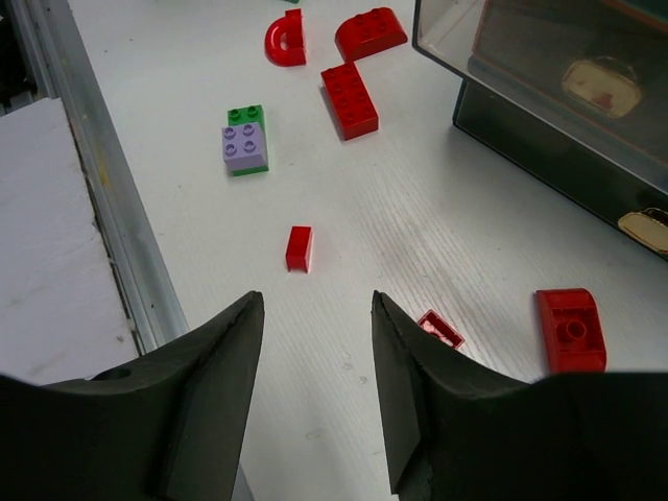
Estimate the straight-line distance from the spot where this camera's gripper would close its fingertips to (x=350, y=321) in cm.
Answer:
16.9

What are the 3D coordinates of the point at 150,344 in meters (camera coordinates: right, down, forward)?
(-0.147, 0.071, 0.325)

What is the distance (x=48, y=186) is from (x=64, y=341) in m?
0.148

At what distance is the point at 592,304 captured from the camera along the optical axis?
281 millimetres

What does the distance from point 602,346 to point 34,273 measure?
447 millimetres

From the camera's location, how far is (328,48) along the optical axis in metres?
0.392

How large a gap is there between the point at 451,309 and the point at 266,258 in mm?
152

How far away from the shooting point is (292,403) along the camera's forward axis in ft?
0.987

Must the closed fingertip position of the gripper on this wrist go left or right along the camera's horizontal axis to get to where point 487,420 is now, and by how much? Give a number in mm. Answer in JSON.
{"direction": "right", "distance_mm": 24}

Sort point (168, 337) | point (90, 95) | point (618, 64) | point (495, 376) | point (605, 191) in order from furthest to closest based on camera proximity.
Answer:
point (90, 95), point (168, 337), point (605, 191), point (618, 64), point (495, 376)

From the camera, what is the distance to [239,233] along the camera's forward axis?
345 mm

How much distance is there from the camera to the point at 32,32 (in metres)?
0.436

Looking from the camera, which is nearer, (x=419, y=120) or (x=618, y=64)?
(x=618, y=64)

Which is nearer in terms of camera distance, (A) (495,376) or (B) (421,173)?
(A) (495,376)

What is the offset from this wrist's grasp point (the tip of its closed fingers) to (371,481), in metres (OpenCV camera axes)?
(0.032, 0.139, 0.131)

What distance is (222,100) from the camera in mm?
386

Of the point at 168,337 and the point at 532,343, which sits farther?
the point at 168,337

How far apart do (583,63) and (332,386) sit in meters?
0.258

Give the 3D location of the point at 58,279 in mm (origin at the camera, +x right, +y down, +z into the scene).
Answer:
(-234, 19, 344)

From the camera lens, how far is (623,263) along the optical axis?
1.008 feet

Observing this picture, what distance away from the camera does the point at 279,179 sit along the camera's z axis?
0.356 meters

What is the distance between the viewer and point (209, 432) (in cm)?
8.6

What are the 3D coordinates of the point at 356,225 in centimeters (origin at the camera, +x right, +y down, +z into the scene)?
(1.8, -2.5, 33.7)

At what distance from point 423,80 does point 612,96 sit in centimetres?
17.9

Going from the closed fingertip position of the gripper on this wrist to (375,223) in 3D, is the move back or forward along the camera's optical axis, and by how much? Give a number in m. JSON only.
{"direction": "forward", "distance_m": 0.186}

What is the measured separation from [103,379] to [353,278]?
259mm

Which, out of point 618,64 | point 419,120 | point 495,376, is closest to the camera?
point 495,376
